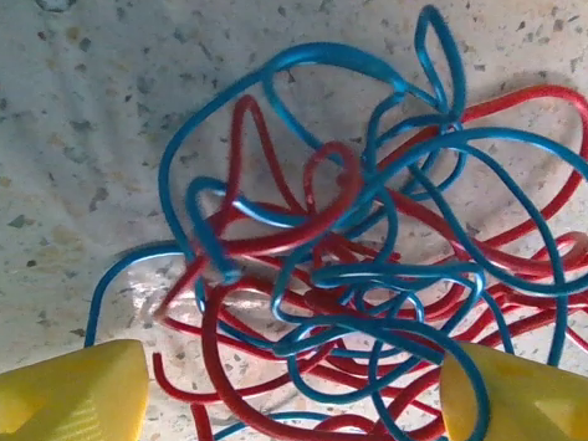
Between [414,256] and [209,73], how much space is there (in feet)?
0.234

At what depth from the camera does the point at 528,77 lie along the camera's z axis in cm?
11.7

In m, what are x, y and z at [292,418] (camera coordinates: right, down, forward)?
(0.000, 0.053, 0.133)

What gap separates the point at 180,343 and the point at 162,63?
0.061 meters

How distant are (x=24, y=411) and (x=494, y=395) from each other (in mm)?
71

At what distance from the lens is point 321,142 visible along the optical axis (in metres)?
0.102

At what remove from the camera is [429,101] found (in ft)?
0.349

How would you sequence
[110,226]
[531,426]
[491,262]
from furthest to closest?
[491,262], [110,226], [531,426]

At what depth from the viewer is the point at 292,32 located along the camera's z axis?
3.52 inches

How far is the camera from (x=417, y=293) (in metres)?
0.130

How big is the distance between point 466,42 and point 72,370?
101mm

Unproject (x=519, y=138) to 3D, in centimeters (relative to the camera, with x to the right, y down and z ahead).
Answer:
(5.5, -2.0, 11.8)

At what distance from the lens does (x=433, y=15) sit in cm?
9.9

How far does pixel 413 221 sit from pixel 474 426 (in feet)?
0.174

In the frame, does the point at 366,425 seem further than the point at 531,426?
Yes

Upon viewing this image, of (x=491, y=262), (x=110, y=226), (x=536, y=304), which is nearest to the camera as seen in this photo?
(x=110, y=226)

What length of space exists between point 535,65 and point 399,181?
0.146 feet

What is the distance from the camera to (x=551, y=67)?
11.9 centimetres

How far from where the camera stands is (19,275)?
8.8cm

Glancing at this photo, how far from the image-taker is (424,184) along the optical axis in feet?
0.373

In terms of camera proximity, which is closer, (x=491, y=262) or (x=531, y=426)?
(x=531, y=426)

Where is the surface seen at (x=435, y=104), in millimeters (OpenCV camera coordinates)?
(32, -26, 107)

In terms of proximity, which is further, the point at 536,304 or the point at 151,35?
the point at 536,304
